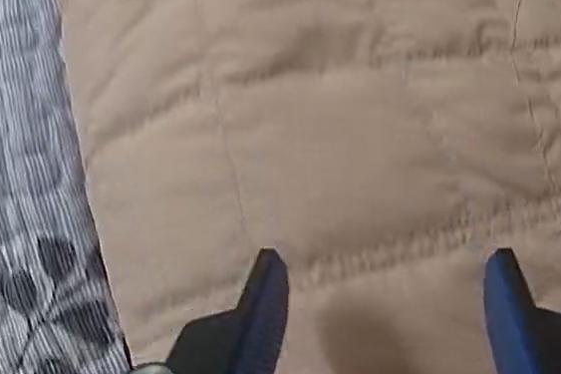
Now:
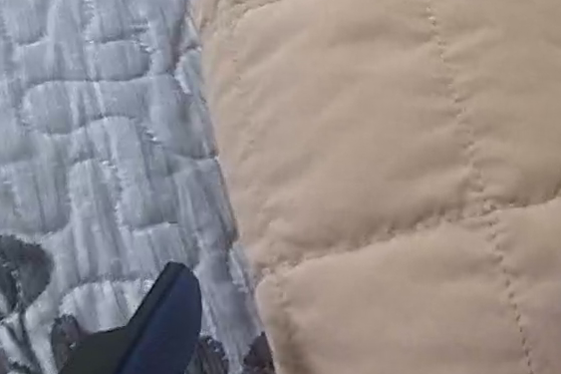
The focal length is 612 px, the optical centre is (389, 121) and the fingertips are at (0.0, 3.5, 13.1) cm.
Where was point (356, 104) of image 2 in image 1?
[137, 37]
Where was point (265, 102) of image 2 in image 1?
[87, 48]
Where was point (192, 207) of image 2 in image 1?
[58, 142]
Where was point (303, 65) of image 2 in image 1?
[110, 16]
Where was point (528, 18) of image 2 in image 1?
out of view
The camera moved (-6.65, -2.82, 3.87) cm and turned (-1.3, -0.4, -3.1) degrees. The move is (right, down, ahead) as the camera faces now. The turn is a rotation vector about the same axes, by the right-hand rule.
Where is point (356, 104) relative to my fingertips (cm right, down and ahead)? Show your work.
Match in image 1: (137, 37)
Lens distortion: too large to triangulate
Depth ≈ 13.9 cm
Right of the camera = (x - centre x) · depth / focal length = (356 - 389) · 13.9 / 612 = -0.7 cm
Down from the camera = (y - centre y) · depth / focal length = (104 - 121) · 13.9 / 612 = -0.4 cm
Offset = (right, down, depth) - fingertips = (-0.7, -0.4, 13.9) - (0.0, 3.5, 13.1) = (-0.7, -3.9, 0.8) cm
Would the fingertips close on that exact spot? no
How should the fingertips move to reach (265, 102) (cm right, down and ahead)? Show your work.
Match in image 1: (87, 48)
Lens distortion: too large to triangulate
Depth ≈ 14.6 cm
Right of the camera = (x - centre x) · depth / focal length = (265 - 389) · 14.6 / 612 = -3.0 cm
Down from the camera = (y - centre y) · depth / focal length = (102 - 121) · 14.6 / 612 = -0.5 cm
Offset = (right, down, depth) - fingertips = (-3.0, -0.5, 14.6) - (0.0, 3.5, 13.1) = (-3.0, -4.0, 1.5) cm
Would the fingertips close on that exact spot? no
